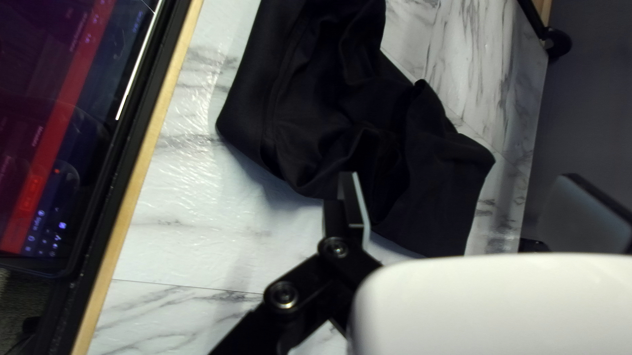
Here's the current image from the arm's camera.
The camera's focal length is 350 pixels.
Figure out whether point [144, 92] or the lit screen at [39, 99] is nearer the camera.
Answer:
lit screen at [39, 99]
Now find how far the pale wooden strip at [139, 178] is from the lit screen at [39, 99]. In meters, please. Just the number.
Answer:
0.08
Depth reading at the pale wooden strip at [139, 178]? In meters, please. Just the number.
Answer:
0.25
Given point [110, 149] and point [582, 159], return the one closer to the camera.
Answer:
point [110, 149]
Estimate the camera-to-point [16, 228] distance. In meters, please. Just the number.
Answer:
0.21
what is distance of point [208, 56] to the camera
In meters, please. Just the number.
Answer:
0.28
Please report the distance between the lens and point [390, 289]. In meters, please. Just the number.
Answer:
0.07
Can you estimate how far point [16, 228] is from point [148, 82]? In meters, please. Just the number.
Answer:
0.13
